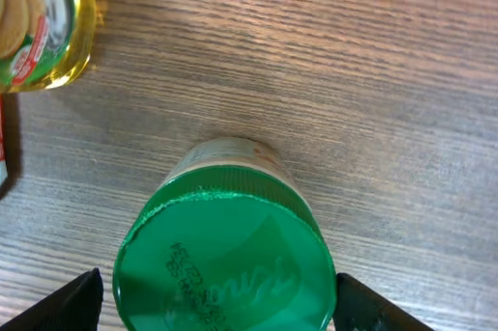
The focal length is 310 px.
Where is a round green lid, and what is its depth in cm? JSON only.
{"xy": [229, 261], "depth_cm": 8.2}
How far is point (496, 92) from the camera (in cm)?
14.7
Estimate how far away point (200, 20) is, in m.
0.149
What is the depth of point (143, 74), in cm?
15.8
